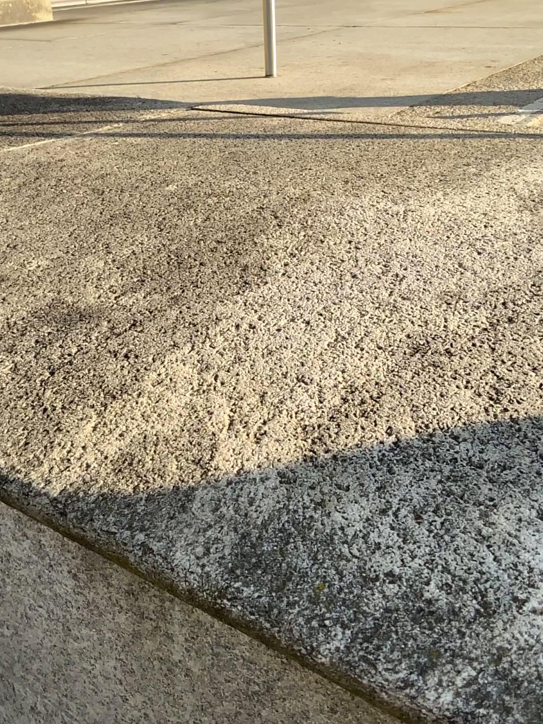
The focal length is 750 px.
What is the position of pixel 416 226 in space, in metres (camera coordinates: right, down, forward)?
(0.20, -0.19, 1.04)

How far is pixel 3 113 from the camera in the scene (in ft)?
6.44

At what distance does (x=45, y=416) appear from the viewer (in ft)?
2.24

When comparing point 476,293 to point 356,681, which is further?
point 476,293

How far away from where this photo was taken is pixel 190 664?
792mm

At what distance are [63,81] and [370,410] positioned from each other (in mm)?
2276

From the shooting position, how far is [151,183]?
1.28m

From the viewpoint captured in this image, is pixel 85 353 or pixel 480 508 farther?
pixel 85 353

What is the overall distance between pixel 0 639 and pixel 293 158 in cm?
94

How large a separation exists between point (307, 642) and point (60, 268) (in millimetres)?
668

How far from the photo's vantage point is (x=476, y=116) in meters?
1.74

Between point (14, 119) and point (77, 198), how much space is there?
0.78m

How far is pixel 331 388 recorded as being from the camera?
690mm

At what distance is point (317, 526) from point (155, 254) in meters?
0.56

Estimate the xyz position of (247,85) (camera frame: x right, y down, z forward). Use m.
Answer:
(-0.08, -0.88, 2.35)

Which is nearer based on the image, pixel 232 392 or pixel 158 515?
pixel 158 515

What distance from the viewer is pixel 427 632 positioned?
459 millimetres

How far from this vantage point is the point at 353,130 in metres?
1.60

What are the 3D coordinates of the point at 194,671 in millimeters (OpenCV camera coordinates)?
(-81, 324, 795)

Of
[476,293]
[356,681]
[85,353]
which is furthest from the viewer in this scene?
[476,293]

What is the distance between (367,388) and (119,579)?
349 millimetres

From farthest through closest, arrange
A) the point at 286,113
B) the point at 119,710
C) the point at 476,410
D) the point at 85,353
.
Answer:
the point at 286,113
the point at 119,710
the point at 85,353
the point at 476,410

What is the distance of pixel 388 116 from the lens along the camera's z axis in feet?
5.69
